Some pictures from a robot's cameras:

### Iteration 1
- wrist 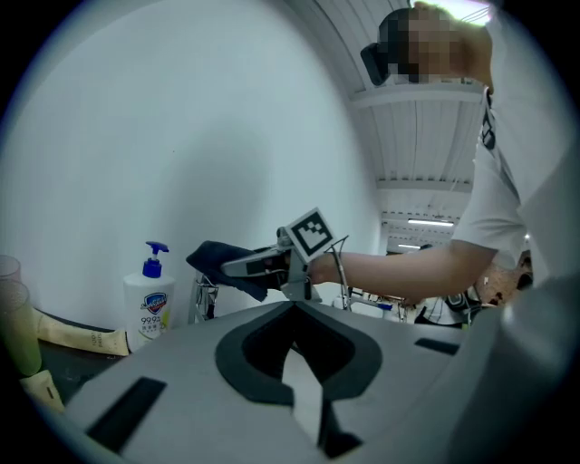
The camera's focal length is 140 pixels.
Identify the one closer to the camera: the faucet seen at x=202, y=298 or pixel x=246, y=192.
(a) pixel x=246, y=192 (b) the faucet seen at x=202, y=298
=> b

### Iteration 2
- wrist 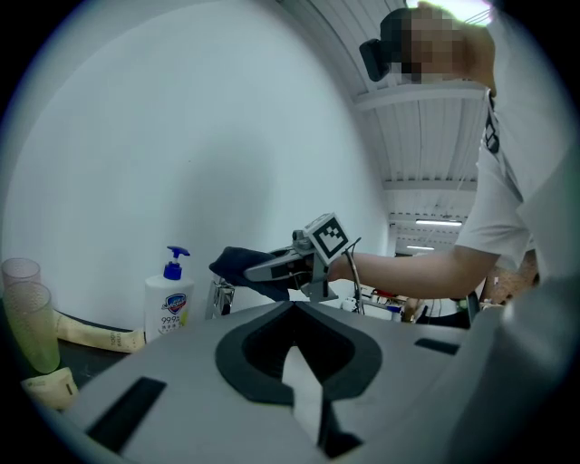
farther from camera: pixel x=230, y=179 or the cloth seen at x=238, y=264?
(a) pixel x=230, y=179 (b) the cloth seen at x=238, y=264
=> a
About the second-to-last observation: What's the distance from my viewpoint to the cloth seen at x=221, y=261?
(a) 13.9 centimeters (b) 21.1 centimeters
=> b
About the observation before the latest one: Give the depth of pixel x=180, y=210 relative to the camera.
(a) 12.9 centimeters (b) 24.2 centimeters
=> b

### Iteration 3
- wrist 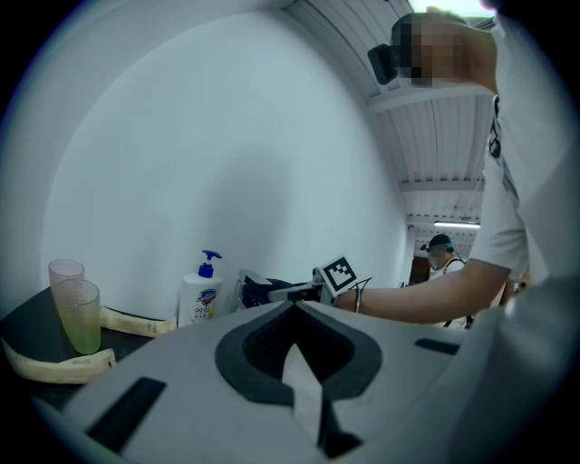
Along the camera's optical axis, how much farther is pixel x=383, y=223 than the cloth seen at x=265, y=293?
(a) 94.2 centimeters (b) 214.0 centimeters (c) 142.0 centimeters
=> a
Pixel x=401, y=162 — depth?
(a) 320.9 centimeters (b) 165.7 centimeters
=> b
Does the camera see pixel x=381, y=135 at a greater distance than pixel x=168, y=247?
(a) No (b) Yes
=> b

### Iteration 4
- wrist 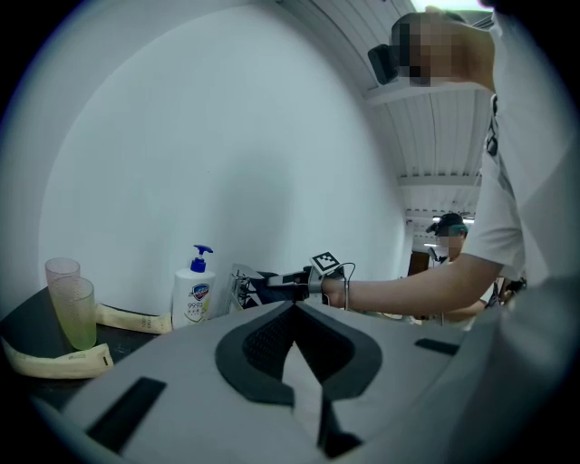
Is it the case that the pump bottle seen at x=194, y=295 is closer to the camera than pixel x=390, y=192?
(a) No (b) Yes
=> b
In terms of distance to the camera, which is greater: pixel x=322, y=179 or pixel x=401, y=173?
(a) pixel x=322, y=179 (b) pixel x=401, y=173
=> b
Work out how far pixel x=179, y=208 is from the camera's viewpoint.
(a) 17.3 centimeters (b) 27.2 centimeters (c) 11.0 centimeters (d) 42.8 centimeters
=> b
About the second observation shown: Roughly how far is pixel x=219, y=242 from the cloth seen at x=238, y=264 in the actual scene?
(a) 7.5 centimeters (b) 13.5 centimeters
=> b
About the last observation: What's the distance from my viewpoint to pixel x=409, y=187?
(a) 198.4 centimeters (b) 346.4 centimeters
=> a
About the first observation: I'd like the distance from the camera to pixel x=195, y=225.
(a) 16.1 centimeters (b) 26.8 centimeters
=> b
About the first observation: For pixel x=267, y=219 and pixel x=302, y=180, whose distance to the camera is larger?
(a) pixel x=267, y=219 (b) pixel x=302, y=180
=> b
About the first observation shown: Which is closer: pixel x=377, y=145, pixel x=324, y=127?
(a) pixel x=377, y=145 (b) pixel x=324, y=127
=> b
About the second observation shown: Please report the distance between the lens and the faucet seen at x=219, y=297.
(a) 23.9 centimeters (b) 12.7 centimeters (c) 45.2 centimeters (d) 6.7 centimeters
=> a
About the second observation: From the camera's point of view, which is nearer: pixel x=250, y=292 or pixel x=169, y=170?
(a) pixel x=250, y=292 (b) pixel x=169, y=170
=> b
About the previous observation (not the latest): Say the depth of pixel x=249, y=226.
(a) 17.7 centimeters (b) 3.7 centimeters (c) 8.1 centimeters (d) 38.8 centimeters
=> d
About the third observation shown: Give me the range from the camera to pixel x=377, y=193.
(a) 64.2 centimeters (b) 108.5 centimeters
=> b
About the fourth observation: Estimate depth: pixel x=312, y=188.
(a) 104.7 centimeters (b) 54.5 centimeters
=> b
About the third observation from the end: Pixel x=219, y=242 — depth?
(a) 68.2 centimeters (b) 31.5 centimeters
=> b
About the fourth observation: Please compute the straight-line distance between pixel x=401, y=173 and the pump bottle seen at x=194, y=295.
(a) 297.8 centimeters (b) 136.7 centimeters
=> a
